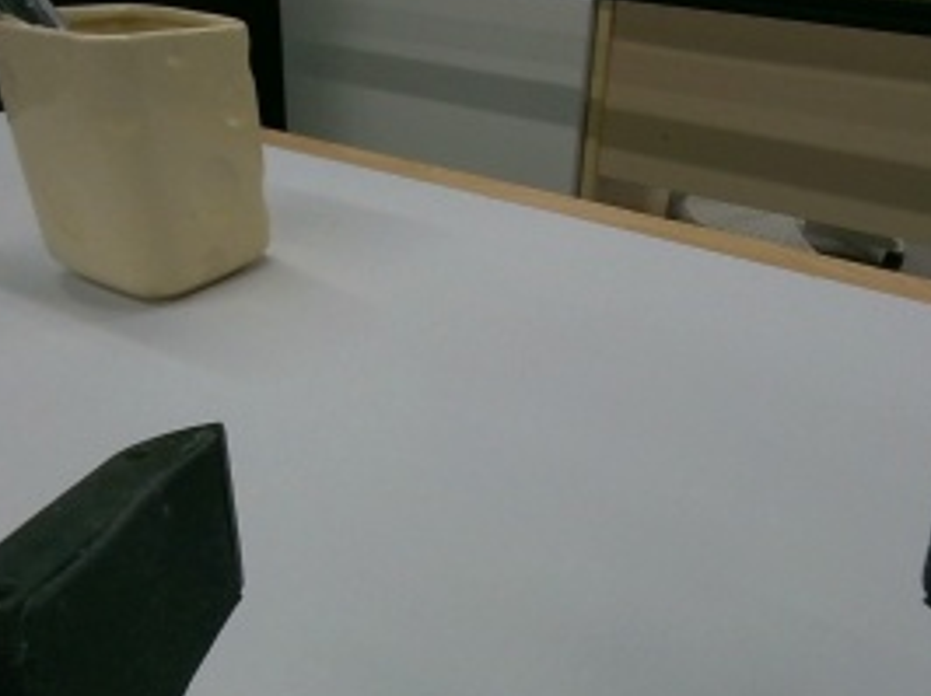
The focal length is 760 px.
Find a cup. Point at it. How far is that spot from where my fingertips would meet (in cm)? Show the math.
Where the fingertips would meet: at (576, 449), depth: about 11.2 cm
Cup: at (134, 145), depth: about 29.6 cm
Ahead = object depth - fingertip depth = 29.6 - 11.2 = 18.4 cm
Right of the fingertips: about -15.8 cm
Down from the fingertips: about -10.8 cm
Distance = sqrt(ahead^2 + right^2 + down^2) = sqrt(18.4^2 + (-15.8)^2 + (-10.8)^2) = 26.5 cm
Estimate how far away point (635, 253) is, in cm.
41.8
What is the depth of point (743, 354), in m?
0.328
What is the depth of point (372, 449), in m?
0.258
